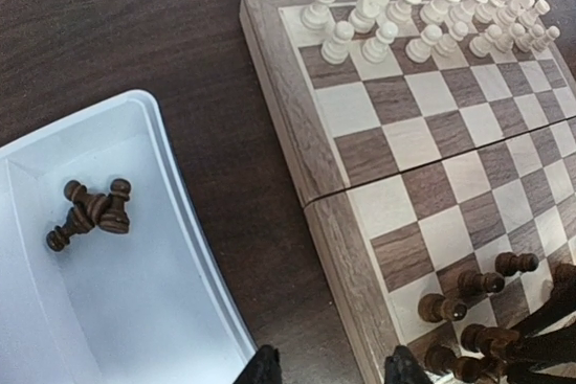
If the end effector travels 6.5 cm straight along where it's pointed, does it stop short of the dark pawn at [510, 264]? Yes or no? yes
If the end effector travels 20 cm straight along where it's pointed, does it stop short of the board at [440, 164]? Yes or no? no
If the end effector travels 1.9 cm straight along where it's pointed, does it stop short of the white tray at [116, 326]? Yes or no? yes
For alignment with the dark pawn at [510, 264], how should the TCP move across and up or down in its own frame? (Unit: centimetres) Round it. right by 10 cm, down by 4 cm
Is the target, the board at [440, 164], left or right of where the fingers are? right
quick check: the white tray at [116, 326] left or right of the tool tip left
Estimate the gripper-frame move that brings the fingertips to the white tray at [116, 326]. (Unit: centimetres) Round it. left by 11 cm, down by 4 cm, forward by 4 cm
